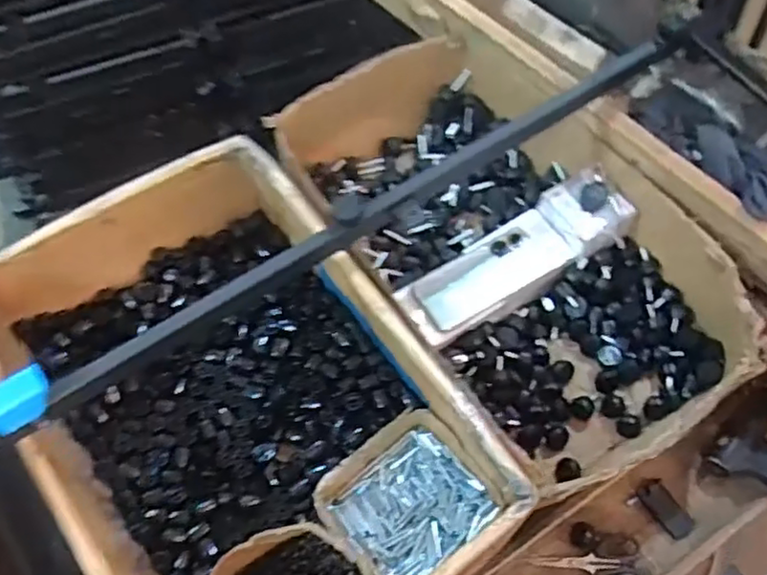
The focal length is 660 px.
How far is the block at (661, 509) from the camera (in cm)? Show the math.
Edge pixels: (641, 483), (687, 536)
True size ≈ 8.4 cm
Size in pixels = √((687 − 641)² + (536 − 483)²) = 70 px
Depth = focal length × true size / size in pixels = 660 × 8.4 / 70 = 79.2 cm
